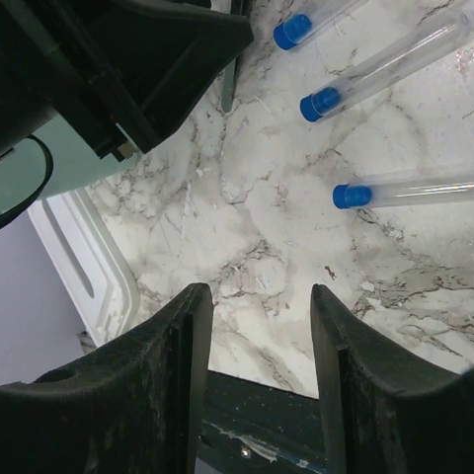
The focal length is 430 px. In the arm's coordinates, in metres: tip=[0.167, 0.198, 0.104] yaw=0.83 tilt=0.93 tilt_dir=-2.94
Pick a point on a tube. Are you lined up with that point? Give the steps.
Tube: pixel (445, 30)
Going straight down, the gripper lands at: (406, 229)
Error right in the picture ≈ 0.010 m
Error up in the picture ≈ 0.087 m
Picture right, in the arm's axes = (cos(yaw), sin(yaw)) = (cos(0.83), sin(0.83)) = (0.675, 0.738)
Picture up, in the arm's axes = (-sin(yaw), cos(yaw)) = (-0.738, 0.675)
Move = error right * picture right + error up * picture up = 0.010 * (0.675, 0.738) + 0.087 * (-0.738, 0.675) = (-0.057, 0.066) m
Goal = tip + move = (0.167, 0.198) + (-0.057, 0.066) = (0.110, 0.264) m
Distance to move = sqrt((-0.057)^2 + 0.066^2) = 0.087 m
Lined up (within 0.02 m)? 0.087 >= 0.02, so no
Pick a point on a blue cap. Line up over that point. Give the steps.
Blue cap: pixel (352, 197)
Going straight down, the gripper lands at: (406, 229)
Error right in the picture ≈ -0.023 m
Error up in the picture ≈ 0.014 m
Picture right, in the arm's axes = (cos(yaw), sin(yaw)) = (cos(0.83), sin(0.83)) = (0.675, 0.738)
Picture up, in the arm's axes = (-sin(yaw), cos(yaw)) = (-0.738, 0.675)
Move = error right * picture right + error up * picture up = -0.023 * (0.675, 0.738) + 0.014 * (-0.738, 0.675) = (-0.026, -0.008) m
Goal = tip + move = (0.167, 0.198) + (-0.026, -0.008) = (0.141, 0.190) m
Distance to move = sqrt((-0.026)^2 + (-0.008)^2) = 0.027 m
Already lined up (within 0.02 m)? 0.027 >= 0.02, so no
